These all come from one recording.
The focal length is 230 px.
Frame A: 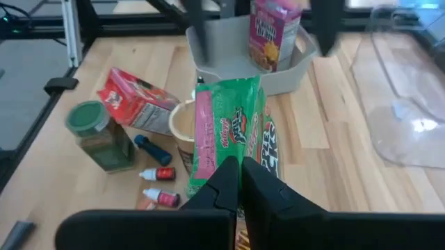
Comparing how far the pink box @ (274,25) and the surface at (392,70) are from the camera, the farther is the surface at (392,70).
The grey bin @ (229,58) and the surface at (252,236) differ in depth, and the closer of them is the surface at (252,236).
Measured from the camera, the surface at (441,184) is 29.8 cm away.
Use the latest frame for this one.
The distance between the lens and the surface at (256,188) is 7.3 cm.
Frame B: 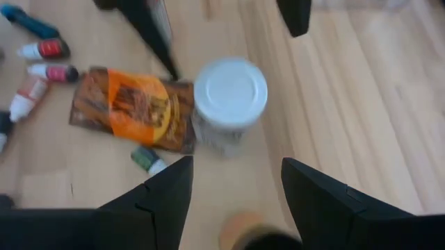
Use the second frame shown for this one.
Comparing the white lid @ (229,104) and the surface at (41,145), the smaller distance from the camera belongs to the white lid @ (229,104).
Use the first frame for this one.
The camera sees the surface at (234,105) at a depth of 12.1 cm.
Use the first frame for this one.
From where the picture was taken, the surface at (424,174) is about 30.7 cm away.
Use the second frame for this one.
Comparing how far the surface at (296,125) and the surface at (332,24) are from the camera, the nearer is the surface at (296,125).
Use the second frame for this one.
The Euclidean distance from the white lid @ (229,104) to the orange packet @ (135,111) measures 13.3 cm.
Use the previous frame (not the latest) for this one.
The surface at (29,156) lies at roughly 34.5 cm from the camera.
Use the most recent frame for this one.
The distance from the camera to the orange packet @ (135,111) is 23.0 cm.
